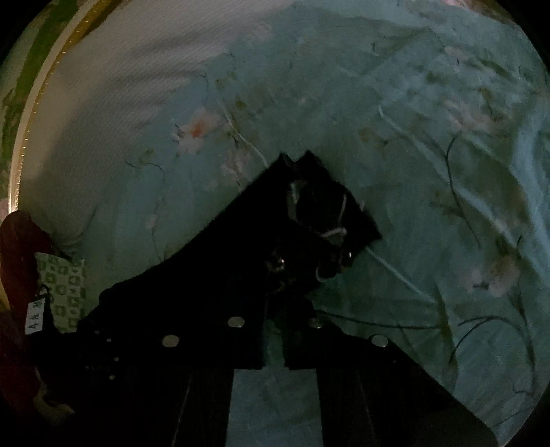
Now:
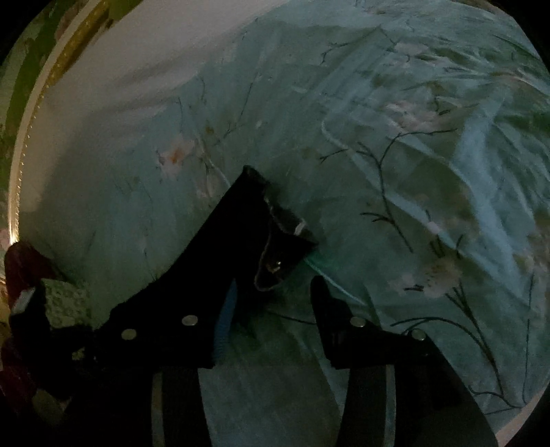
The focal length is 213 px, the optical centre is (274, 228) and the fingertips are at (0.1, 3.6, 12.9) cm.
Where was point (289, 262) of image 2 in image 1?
[352, 250]
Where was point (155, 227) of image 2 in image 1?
[167, 203]
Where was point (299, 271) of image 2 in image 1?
[359, 261]
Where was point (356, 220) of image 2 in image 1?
[425, 211]
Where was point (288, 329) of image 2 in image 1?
[339, 329]
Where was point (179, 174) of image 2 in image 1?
[201, 148]
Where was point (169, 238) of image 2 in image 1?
[184, 216]
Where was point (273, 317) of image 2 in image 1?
[319, 315]
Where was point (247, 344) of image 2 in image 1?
[279, 345]
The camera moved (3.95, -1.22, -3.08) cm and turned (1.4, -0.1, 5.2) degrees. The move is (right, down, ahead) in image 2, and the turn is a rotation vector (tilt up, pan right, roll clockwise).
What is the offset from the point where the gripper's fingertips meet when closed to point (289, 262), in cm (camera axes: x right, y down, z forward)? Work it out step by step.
Match in image 1: (352, 250)
Lens distortion: small
Without the rotation = (352, 250) rotated by (-1.4, 0.1, -5.2) degrees = (355, 248)
Parallax in x = 355 - 289 = 66 px
Pixels from centre = 355 - 274 = 81 px
Depth = (focal length * move right - pixels from centre * move ahead) / parallax = (213 * 3.95 - 81 * (-3.08)) / 66 = (841.35 - (-249.48)) / 66 = 1090.83 / 66 = 16.5 cm
Right of the camera = (x - centre x) * depth / focal length = (289 - 274) * 16.5 / 213 = 1.2 cm
Down from the camera = (y - centre y) * depth / focal length = (262 - 228) * 16.5 / 213 = 2.6 cm
Offset = (right, down, depth) - fingertips = (1.2, 2.6, 16.5) - (0.1, 3.6, 12.9) = (1.1, -1.0, 3.6) cm
If I closed now, would that point be between the fingertips? no
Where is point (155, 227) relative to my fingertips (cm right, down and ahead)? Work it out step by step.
Match in image 1: (167, 203)
Lens distortion: too large to triangulate
Depth ≈ 29.6 cm
Right of the camera ≈ -18.8 cm
Down from the camera ≈ -0.2 cm
Offset = (right, down, depth) - fingertips = (-18.8, -0.2, 29.6) - (0.1, 3.6, 12.9) = (-18.9, -3.8, 16.7) cm
If I closed now, would that point be between the fingertips? no
